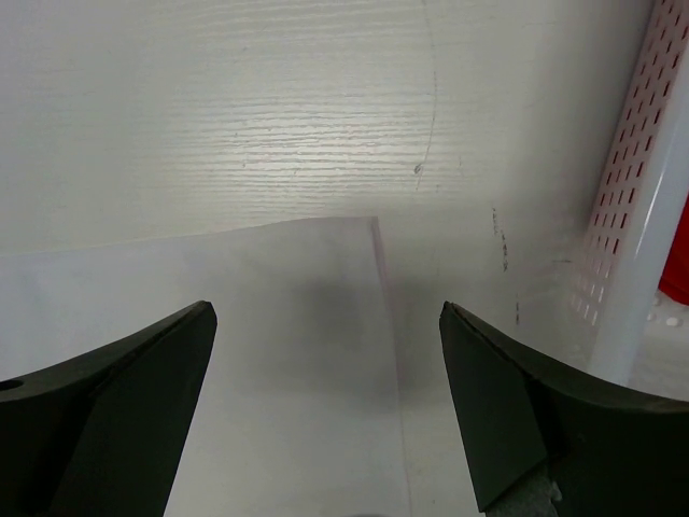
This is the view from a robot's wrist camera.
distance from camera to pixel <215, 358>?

9.9 inches

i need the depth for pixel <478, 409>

4.3 inches

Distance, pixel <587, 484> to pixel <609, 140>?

8.5 inches

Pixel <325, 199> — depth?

9.2 inches

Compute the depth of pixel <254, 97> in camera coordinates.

8.9 inches

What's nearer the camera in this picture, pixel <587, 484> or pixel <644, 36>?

pixel <587, 484>

